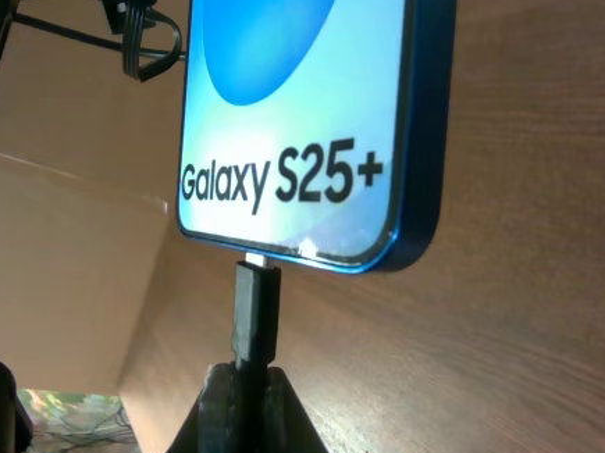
### How do the spot at [85, 57] and the spot at [494, 274] compare, which is closer to the camera?
spot at [494, 274]

### Of the two, the spot at [306, 385] and the spot at [392, 232], which one is farther back?
spot at [306, 385]

### Find out if the spot at [427, 106] is farther than 6 inches from the camera
(Y/N)
N

### Depth reading at the spot at [522, 206], in inches? Number only.
12.8

